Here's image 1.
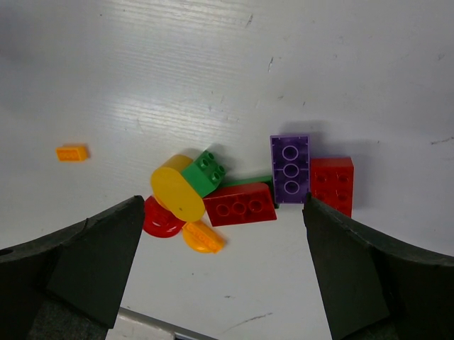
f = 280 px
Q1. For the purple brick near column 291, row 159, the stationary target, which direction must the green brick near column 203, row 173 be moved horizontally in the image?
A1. right

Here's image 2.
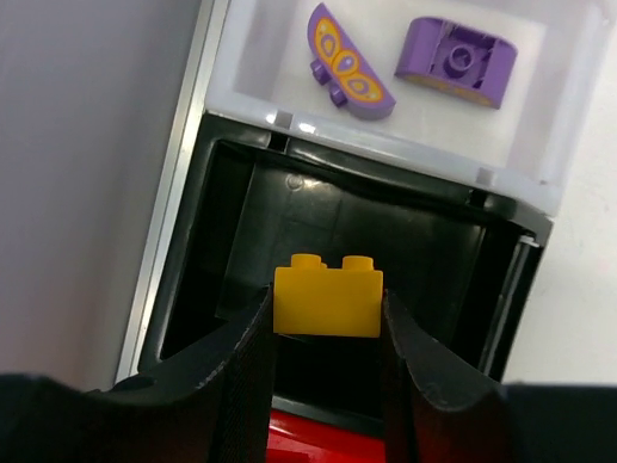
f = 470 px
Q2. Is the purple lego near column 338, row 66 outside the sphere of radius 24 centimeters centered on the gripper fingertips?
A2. no

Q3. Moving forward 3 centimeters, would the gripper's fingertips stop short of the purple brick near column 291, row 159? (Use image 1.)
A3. yes

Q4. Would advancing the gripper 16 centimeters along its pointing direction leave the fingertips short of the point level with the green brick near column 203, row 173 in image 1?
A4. no

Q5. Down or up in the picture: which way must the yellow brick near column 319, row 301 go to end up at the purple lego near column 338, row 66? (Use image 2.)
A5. up

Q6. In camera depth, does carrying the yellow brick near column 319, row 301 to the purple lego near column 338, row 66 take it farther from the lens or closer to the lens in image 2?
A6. farther

